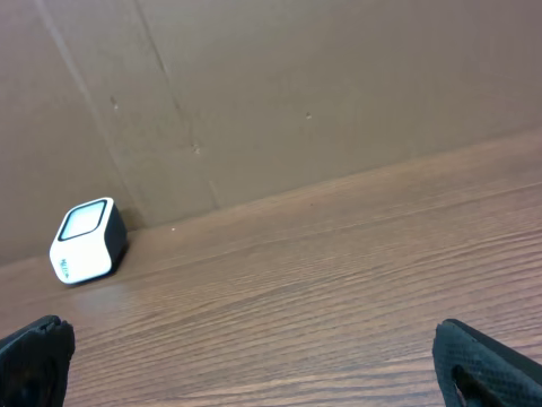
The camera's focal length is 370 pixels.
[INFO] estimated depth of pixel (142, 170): 0.637 meters
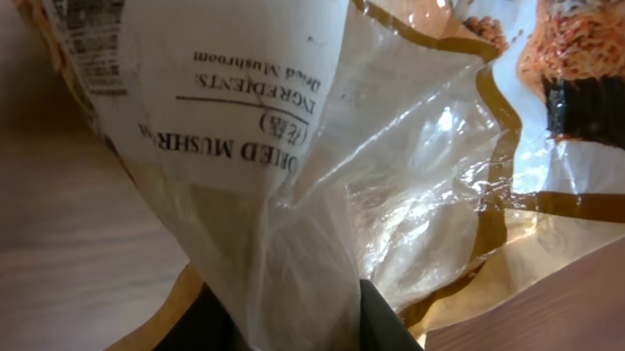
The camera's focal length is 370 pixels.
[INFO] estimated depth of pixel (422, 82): 0.266 meters
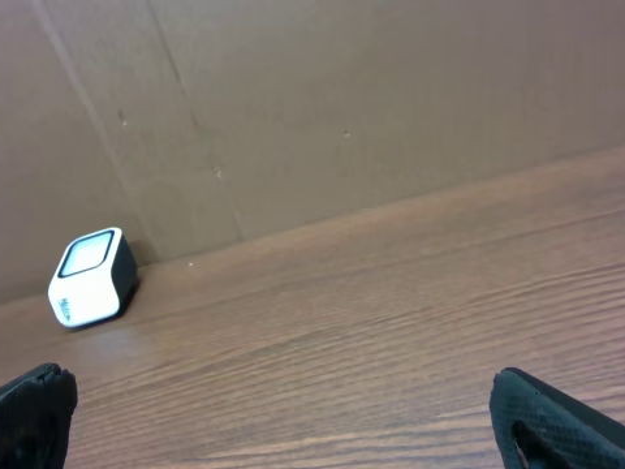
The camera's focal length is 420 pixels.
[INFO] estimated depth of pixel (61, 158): 0.609 meters
